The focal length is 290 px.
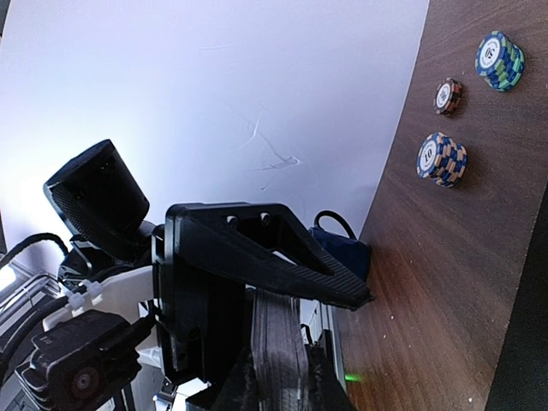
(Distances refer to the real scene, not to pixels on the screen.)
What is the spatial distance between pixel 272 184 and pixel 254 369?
434mm

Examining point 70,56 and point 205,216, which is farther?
point 70,56

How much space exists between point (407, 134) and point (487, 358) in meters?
0.293

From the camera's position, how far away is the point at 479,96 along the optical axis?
19.6cm

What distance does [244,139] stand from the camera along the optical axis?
0.480m

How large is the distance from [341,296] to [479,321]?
0.123 metres

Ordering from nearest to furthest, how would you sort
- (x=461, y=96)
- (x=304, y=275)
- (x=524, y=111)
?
(x=304, y=275) → (x=524, y=111) → (x=461, y=96)

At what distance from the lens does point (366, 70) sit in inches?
16.46

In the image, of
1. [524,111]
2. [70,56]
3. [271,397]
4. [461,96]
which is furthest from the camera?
[70,56]

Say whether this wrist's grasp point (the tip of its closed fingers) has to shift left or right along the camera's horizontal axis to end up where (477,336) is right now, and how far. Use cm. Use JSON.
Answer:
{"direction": "right", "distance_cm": 12.3}

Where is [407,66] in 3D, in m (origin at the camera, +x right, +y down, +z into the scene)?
(0.209, -0.222, 0.405)

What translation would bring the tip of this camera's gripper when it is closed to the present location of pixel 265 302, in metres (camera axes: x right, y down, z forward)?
(-0.007, -0.015, 0.018)

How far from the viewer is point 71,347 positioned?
0.261ft

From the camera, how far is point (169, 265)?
0.123 m

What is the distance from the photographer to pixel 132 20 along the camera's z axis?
41.1 centimetres

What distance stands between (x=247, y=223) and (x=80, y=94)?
55.6 cm

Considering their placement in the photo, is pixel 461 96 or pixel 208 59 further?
pixel 208 59

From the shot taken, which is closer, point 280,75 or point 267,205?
point 267,205

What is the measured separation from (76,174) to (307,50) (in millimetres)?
392

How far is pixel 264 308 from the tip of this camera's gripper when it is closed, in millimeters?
21

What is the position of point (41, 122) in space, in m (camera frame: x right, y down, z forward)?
(-0.542, -0.185, 0.494)

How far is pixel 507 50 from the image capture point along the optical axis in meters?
0.141

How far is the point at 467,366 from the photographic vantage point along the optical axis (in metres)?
0.137

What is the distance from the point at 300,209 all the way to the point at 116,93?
408mm

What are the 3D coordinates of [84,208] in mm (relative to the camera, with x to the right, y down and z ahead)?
(-123, 3, 156)

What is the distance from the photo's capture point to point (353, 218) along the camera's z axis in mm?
507

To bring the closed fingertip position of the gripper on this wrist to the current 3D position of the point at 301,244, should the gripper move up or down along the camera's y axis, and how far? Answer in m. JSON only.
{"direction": "up", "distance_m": 0.036}
